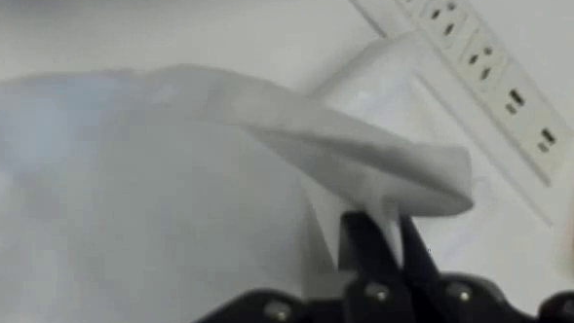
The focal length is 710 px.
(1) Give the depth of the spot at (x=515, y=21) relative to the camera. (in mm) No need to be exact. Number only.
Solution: 460
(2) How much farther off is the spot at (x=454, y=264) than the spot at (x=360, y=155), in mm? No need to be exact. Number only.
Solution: 251
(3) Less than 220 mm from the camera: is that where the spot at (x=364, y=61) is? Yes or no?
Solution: no
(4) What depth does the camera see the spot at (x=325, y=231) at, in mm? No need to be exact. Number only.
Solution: 180
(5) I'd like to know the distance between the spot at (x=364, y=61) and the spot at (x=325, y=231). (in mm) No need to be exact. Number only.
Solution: 206
